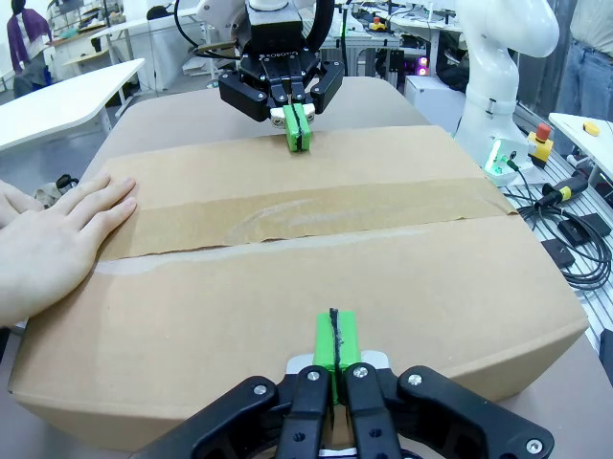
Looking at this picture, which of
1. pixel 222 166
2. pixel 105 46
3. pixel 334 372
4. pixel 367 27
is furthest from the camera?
pixel 105 46

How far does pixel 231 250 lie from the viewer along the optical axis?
0.211 meters

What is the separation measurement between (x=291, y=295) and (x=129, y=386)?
3.62 inches

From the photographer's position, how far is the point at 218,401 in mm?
91

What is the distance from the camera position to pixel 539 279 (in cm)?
17.0

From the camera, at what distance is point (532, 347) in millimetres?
141

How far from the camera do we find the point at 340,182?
0.850 feet

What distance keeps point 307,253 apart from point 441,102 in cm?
200.1

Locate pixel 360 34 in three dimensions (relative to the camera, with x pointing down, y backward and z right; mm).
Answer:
(-1187, -1825, 337)

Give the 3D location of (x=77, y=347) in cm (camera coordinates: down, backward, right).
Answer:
(6.1, -14.9, -12.0)

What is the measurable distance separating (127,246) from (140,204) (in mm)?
46

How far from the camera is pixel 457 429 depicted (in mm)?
80

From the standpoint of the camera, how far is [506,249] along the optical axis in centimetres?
18.7

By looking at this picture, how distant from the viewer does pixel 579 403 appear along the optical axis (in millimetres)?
209

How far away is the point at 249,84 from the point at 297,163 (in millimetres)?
105

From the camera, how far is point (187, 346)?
0.153m

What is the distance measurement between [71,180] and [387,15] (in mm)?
2212

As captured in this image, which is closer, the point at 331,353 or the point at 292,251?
the point at 331,353

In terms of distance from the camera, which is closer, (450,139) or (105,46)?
(450,139)

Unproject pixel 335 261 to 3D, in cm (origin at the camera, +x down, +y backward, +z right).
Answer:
(1.6, -19.7, 1.8)

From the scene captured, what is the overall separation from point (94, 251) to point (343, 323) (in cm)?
17.2

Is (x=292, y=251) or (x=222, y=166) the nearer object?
(x=292, y=251)

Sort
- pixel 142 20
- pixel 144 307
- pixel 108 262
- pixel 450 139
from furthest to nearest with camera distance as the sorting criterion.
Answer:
1. pixel 142 20
2. pixel 450 139
3. pixel 108 262
4. pixel 144 307
